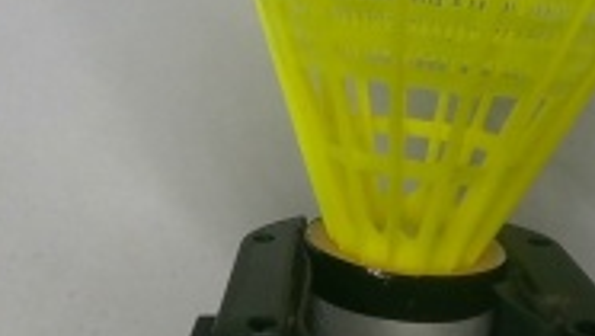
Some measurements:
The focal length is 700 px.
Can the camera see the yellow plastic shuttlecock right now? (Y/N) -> Y
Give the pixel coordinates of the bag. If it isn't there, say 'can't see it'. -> can't see it
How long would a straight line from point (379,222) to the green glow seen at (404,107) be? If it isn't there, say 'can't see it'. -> can't see it
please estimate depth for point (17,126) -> It's roughly 138 millimeters from the lens.
